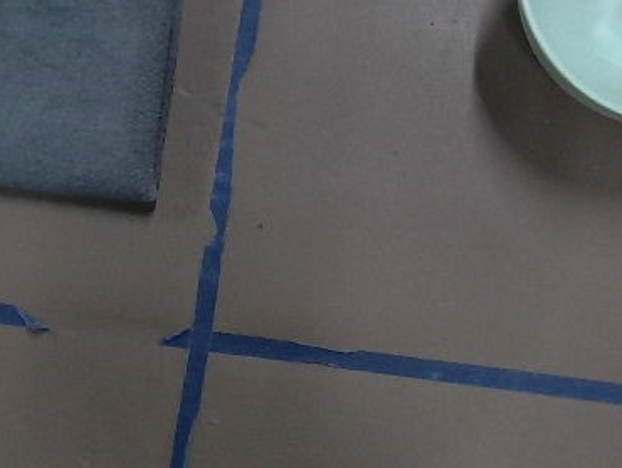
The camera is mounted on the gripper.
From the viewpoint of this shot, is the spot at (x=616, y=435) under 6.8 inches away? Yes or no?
no
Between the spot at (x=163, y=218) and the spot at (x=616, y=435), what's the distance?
9.4 inches
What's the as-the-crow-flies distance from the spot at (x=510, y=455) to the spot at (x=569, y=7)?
8.3 inches
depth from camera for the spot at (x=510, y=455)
14.3 inches
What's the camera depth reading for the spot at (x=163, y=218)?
14.9 inches
